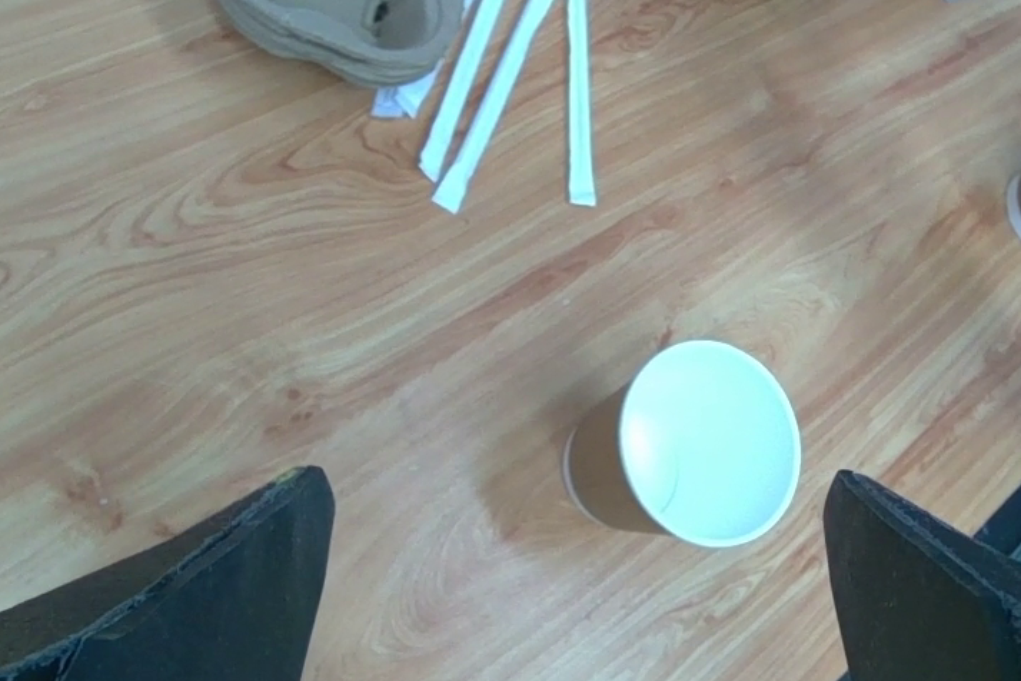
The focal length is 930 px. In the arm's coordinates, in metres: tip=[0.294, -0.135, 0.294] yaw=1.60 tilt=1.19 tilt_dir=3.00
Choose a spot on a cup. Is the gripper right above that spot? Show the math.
Cup: at (679, 452)
Spot straight below the gripper: (323, 591)
Offset right in the picture ≈ 0.166 m
Offset up in the picture ≈ 0.072 m
Picture right, in the arm's axes = (cos(yaw), sin(yaw)) = (cos(1.60), sin(1.60)) = (-0.029, 1.000)
Picture up, in the arm's axes = (-sin(yaw), cos(yaw)) = (-1.000, -0.029)
Move = offset right * picture right + offset up * picture up = 0.166 * (-0.029, 1.000) + 0.072 * (-1.000, -0.029) = (-0.077, 0.164) m
New position = tip + move = (0.294, -0.135) + (-0.077, 0.164) = (0.217, 0.029) m
Distance to move = sqrt((-0.077)^2 + 0.164^2) = 0.181 m
Lined up (within 0.02 m)? 0.181 >= 0.02, so no
